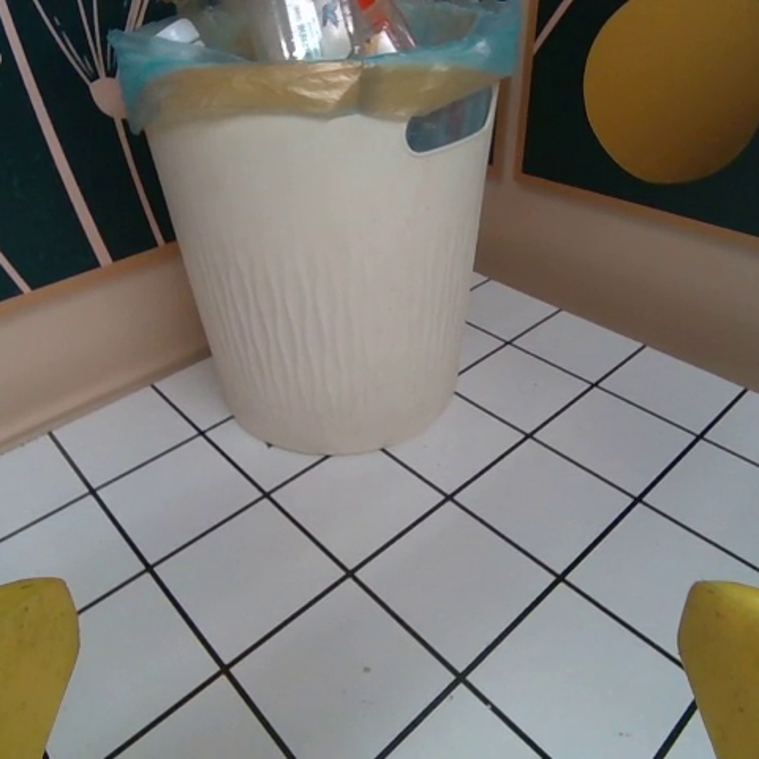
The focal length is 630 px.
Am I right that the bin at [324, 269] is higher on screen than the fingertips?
Yes.
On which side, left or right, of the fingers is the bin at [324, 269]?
Easy: left.
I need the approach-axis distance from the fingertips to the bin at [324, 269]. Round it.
The bin at [324, 269] is 13 in ahead.
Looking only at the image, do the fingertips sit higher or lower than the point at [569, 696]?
The fingertips are higher in the image.
